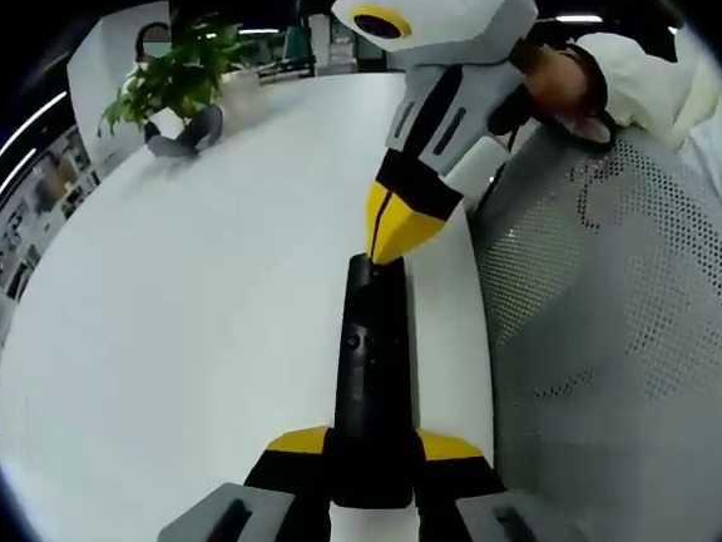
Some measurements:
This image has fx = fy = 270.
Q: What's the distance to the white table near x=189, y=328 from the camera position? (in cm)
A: Looks like 16 cm.
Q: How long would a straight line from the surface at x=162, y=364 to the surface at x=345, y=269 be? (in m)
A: Around 0.16 m, point to point.
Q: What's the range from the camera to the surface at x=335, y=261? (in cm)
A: 20 cm.
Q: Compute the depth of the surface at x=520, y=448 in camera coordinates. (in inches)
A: The camera is 4 in from the surface at x=520, y=448.
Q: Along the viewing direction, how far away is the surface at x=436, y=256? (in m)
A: 0.20 m, roughly.
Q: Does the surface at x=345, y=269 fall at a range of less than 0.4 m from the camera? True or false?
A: true
